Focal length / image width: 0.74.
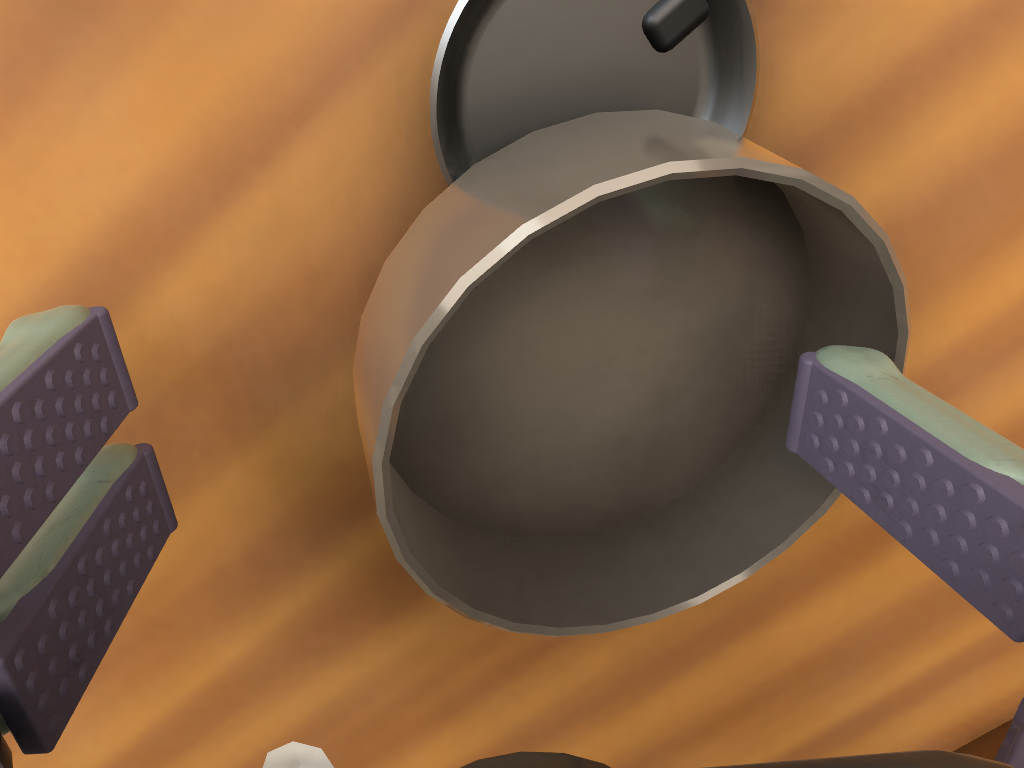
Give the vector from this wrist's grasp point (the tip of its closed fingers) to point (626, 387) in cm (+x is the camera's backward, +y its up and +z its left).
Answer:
(-2.0, 0.2, -2.7)

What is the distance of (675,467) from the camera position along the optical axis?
0.170 meters

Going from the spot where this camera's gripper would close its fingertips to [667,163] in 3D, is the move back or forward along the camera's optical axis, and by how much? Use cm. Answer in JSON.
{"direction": "back", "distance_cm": 3.2}

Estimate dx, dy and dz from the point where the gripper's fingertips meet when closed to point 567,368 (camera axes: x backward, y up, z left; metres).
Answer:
(-0.014, 0.006, -0.014)

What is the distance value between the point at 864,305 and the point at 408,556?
0.092m

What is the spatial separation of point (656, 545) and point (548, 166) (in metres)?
0.093

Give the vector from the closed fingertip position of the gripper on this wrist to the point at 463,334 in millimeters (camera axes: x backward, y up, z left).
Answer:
(-3, 12, 5)

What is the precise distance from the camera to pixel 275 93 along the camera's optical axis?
0.136 meters

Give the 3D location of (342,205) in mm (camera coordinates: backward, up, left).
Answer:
(-145, 34, 32)

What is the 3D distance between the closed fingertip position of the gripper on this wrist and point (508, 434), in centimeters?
2.0

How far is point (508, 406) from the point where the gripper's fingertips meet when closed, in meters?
0.015

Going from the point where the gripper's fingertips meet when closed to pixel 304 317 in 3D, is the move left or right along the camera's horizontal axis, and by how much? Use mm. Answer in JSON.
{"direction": "left", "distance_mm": 39}

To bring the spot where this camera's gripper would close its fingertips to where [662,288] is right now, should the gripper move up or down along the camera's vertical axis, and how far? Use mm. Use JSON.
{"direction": "up", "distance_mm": 21}

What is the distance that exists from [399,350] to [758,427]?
96mm

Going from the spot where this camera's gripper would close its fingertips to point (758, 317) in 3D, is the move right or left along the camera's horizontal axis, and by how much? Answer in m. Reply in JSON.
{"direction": "right", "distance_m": 0.053}

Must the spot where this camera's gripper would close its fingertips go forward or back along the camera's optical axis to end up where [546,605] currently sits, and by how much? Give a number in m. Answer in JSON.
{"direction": "forward", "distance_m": 0.020}

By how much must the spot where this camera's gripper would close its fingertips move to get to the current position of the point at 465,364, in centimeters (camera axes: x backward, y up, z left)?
(-0.6, 0.7, 0.5)

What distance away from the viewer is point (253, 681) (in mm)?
200

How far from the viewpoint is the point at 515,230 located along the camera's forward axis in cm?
10.0

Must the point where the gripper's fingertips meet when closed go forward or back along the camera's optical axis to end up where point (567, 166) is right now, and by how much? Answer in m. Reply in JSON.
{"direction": "back", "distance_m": 0.026}
